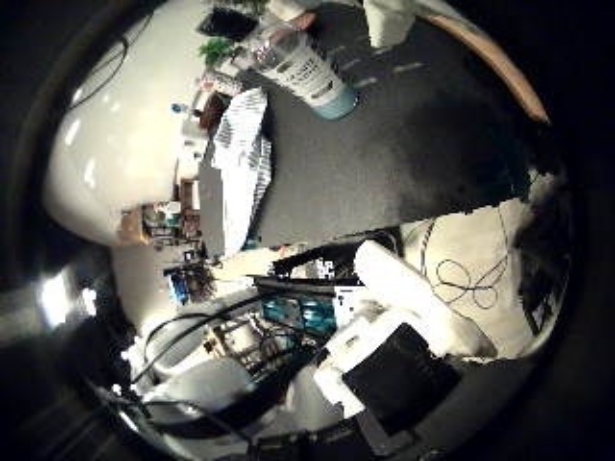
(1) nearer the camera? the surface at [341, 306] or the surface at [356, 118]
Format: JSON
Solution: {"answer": "surface at [356, 118]"}
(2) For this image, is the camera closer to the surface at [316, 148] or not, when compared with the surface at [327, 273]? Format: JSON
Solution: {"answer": true}
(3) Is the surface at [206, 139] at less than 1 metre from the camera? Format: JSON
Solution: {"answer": true}
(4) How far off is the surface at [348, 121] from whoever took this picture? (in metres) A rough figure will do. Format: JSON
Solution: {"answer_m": 0.18}
